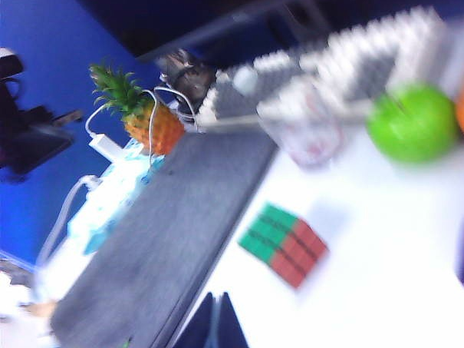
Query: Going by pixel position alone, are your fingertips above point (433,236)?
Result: no
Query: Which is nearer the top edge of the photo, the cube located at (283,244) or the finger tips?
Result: the cube located at (283,244)
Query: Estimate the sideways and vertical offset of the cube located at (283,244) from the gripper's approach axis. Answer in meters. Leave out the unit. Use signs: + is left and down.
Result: (-0.037, 0.154)
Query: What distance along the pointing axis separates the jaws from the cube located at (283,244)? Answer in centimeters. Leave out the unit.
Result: 17.6
